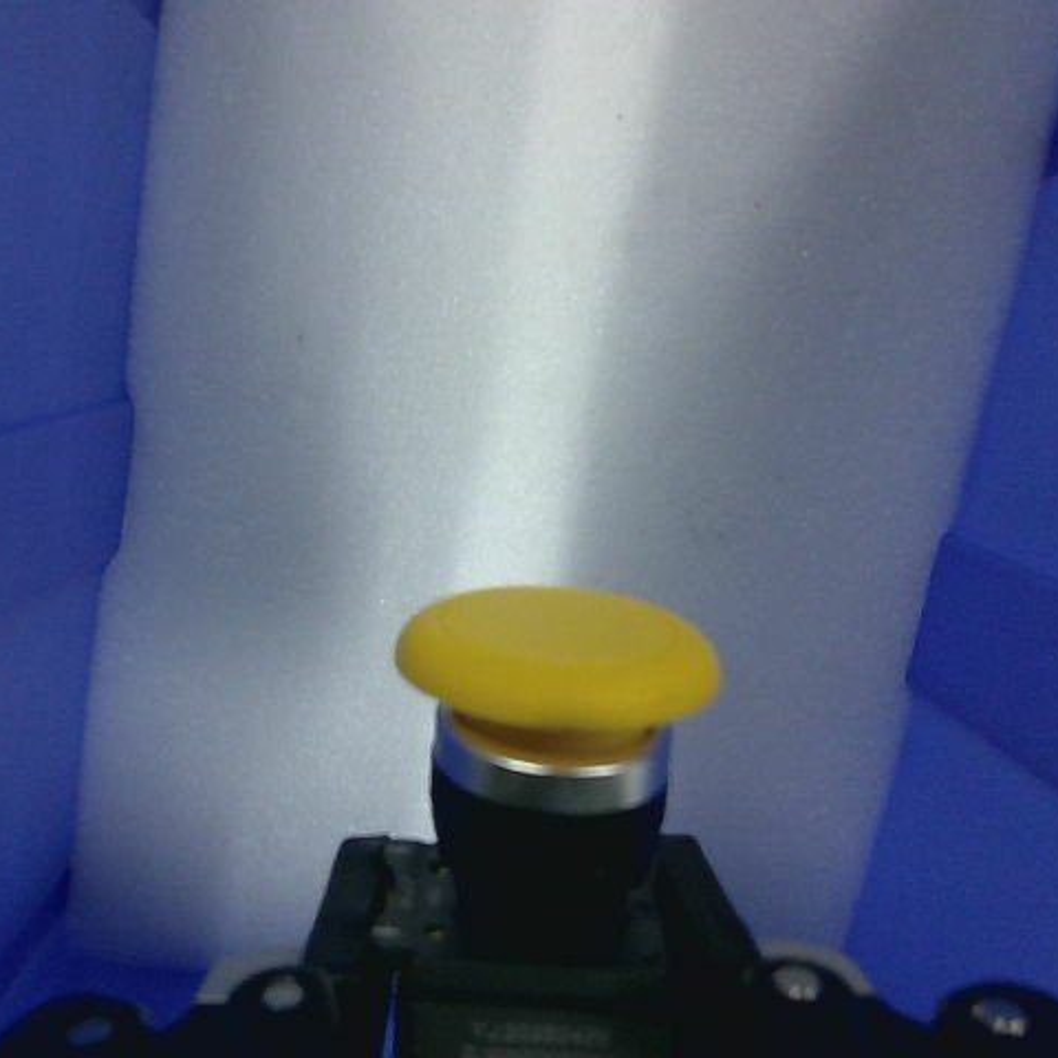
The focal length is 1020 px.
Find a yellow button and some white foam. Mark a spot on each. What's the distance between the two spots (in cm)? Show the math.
Yellow button: pixel (547, 660), depth ~ 13.4 cm
White foam: pixel (616, 292), depth ~ 21.6 cm
Difference across the image ~ 7.1 cm
Depth difference = 21.6 - 13.4 = 8.2 cm
Straight-line distance = sqrt(difference across the image**2 + depth difference**2) = sqrt(7.1**2 + 8.2**2) = 10.8 cm
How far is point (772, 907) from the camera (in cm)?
24.2
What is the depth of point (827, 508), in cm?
22.4
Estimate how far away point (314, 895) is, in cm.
24.3
